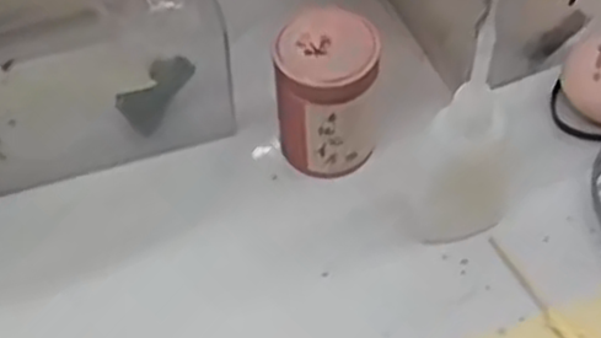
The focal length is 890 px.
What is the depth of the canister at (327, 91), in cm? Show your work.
Endpoints: (327, 5), (327, 178)
Real size ≈ 7.6 cm
Size in pixels = 178 - 5 = 173 px
Distance = focal length · real size / size in pixels = 890 · 7.6 / 173 = 39.1 cm
